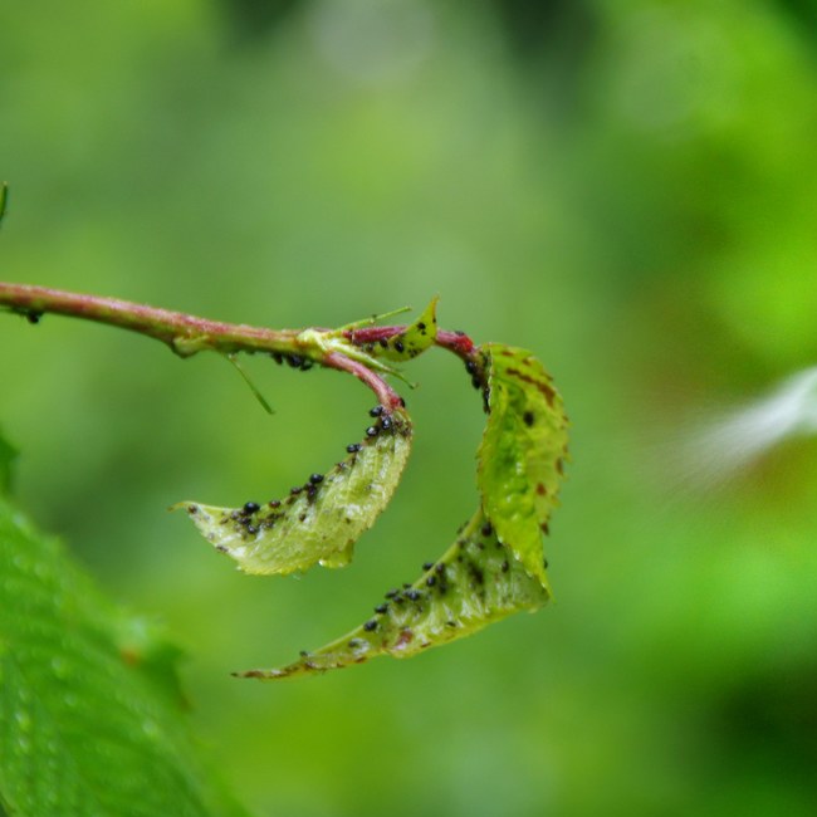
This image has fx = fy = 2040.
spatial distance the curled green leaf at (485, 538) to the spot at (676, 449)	0.086 meters.
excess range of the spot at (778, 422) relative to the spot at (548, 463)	0.079 meters.
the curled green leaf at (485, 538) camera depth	0.214 meters.
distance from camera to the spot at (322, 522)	0.213 meters.
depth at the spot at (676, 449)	0.297 meters.
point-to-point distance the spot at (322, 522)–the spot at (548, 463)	0.026 meters.
